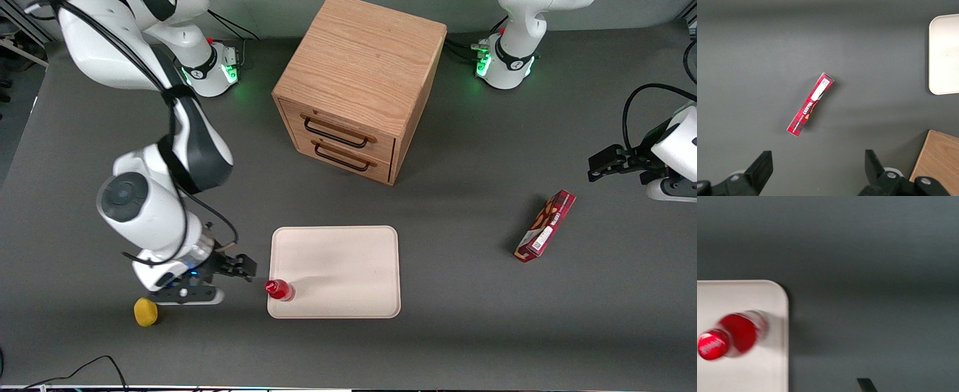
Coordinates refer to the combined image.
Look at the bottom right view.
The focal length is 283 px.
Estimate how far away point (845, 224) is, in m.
0.436
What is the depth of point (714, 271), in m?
0.445
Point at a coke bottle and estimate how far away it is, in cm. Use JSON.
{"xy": [732, 334], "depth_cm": 28.1}
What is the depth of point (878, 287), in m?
0.427
